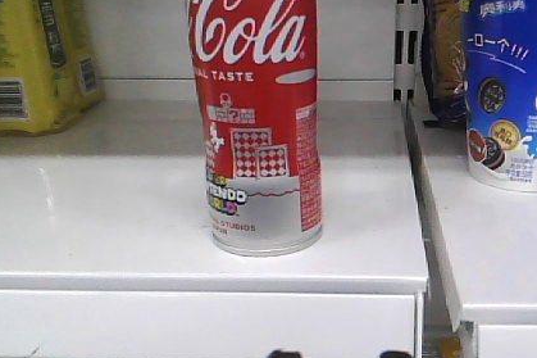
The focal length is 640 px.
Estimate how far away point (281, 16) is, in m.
0.242
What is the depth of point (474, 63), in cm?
33.5
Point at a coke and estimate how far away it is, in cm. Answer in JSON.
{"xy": [249, 1], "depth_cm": 23.7}
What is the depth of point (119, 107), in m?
0.557
